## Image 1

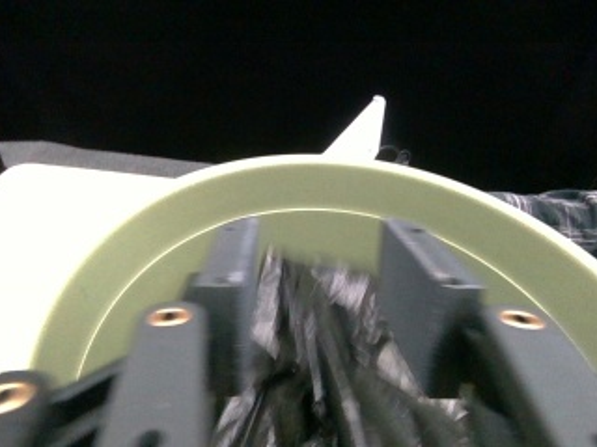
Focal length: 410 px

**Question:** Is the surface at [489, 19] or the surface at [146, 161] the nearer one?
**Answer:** the surface at [489, 19]

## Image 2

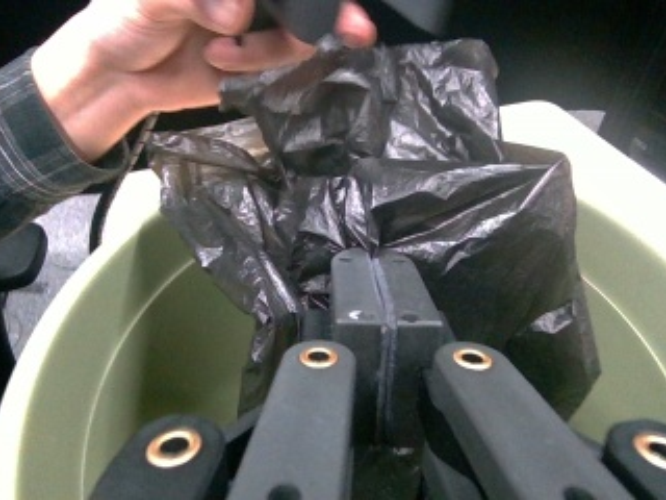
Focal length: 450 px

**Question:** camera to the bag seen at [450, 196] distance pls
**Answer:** around 12.7 centimeters

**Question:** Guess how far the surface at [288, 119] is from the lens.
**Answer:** around 15.4 centimeters

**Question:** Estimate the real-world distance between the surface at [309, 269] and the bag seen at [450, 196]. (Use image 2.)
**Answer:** around 4.7 centimeters

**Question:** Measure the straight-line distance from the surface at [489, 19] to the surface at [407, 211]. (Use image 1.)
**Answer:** around 115.0 centimeters

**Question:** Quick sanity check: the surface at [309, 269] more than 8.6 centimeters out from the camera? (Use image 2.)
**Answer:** yes

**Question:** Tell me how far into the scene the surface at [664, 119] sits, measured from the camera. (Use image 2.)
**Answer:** around 135.7 centimeters

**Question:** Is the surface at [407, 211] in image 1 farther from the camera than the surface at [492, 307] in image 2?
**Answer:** yes

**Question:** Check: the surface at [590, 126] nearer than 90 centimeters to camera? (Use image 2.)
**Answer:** no

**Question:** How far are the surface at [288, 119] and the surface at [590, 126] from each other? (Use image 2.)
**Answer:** around 159.2 centimeters

